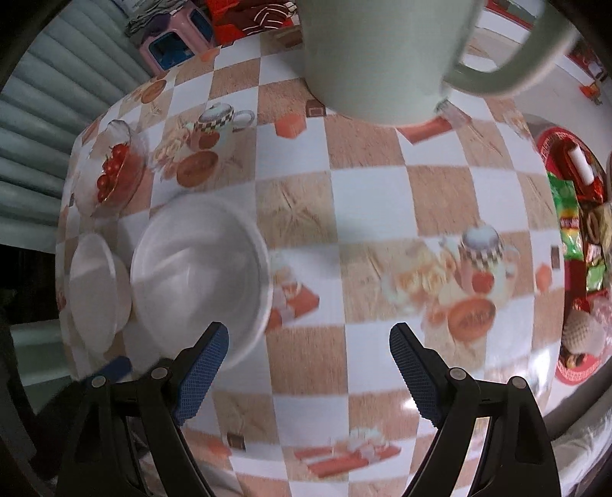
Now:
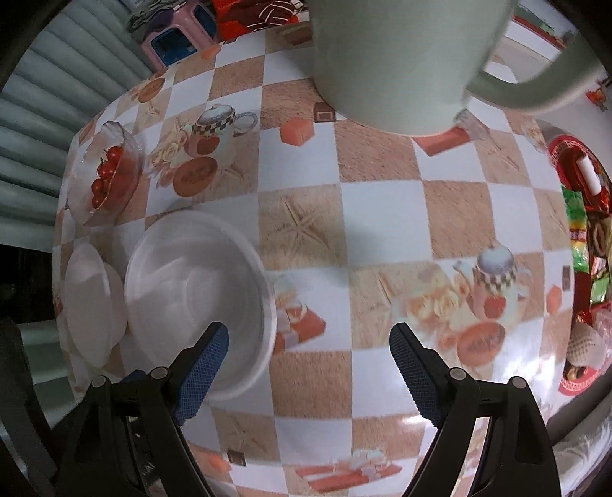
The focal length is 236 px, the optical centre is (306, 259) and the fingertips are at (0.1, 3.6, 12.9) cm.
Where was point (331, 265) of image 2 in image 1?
[323, 244]
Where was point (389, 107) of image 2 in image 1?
[373, 100]
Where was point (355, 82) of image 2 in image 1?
[341, 79]
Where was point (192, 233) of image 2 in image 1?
[195, 220]
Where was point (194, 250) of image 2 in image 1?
[196, 237]
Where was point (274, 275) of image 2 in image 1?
[271, 254]
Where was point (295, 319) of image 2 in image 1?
[291, 295]
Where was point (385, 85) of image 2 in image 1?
[368, 80]
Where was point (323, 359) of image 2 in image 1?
[318, 334]
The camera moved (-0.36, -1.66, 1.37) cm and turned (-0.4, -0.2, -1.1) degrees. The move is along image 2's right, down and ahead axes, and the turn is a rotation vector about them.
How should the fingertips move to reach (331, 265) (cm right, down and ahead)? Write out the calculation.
Same point in image 1: (323, 244)
Lens distortion: small
Without the rotation = (323, 244) rotated by (0.4, 0.2, 1.1) degrees = (324, 243)
Shift in y = 243 − 265 = -22 px
Pixels from centre = 243 − 259 = -16 px
Depth = (focal length × move down − pixels from centre × move ahead) ÷ shift = (236 × (-1.66) − (-16) × 1.37) ÷ (-22) = (-391.76 − (-21.92)) ÷ (-22) = -369.84 ÷ (-22) = 16.8 cm
Right of the camera = (x − centre x) × depth ÷ focal length = (331 − 306) × 16.8 ÷ 236 = 1.8 cm
Down from the camera = (y − centre y) × depth ÷ focal length = (265 − 259) × 16.8 ÷ 236 = 0.4 cm
Offset = (right, down, depth) − fingertips = (1.8, 0.4, 16.8) − (0.1, 3.6, 12.9) = (1.7, -3.2, 3.9) cm
Would closing now pinch that exact spot? no
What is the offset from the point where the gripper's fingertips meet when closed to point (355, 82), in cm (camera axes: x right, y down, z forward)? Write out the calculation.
Same point in image 1: (341, 79)
Lens distortion: too large to triangulate
Estimated depth ≈ 12.4 cm
Right of the camera ≈ 3.3 cm
Down from the camera ≈ -11.9 cm
Offset = (right, down, depth) − fingertips = (3.3, -11.9, 12.4) − (0.1, 3.6, 12.9) = (3.2, -15.5, -0.5) cm
Would closing now pinch that exact spot? no
